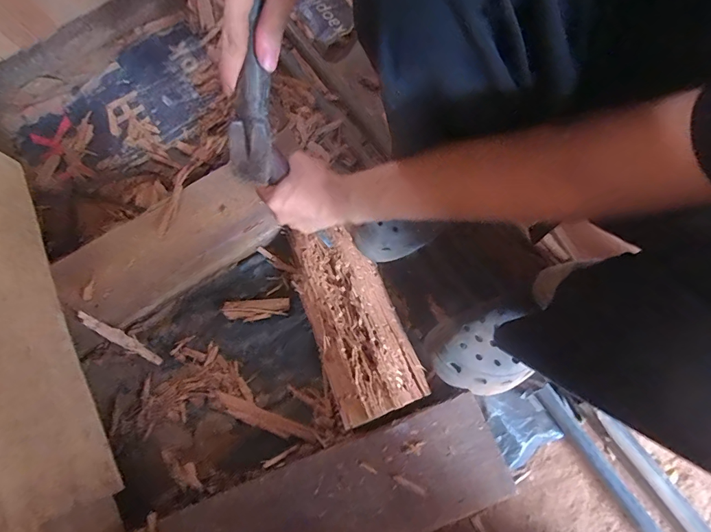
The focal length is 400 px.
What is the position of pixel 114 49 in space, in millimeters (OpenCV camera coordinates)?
(-451, -406, 749)

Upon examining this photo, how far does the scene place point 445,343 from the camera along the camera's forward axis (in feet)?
1.54

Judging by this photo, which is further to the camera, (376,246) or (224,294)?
(224,294)

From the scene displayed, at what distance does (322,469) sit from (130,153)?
0.61 meters

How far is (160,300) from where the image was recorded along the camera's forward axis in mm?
577

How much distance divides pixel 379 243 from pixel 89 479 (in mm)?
416

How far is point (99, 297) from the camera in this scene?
21.25 inches

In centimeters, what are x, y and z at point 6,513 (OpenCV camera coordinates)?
(-29.0, 20.5, 33.2)

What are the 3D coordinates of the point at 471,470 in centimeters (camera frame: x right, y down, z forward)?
(12.8, 22.5, 44.0)

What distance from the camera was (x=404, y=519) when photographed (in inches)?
16.86

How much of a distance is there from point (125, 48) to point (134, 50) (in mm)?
17

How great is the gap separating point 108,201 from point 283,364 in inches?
16.06

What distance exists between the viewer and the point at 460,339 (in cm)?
46.3

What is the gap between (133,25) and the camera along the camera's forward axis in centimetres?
74.7

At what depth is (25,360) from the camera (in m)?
0.43

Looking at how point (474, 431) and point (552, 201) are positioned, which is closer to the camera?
point (552, 201)

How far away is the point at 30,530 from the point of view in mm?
341

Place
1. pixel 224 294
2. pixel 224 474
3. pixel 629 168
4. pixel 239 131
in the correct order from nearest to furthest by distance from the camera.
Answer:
pixel 629 168 < pixel 239 131 < pixel 224 474 < pixel 224 294

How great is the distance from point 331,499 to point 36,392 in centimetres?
33.4

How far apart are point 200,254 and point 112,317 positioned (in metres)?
0.15

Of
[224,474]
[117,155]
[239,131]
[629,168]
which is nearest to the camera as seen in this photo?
[629,168]

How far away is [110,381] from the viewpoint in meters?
0.57

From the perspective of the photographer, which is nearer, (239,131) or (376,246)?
(239,131)
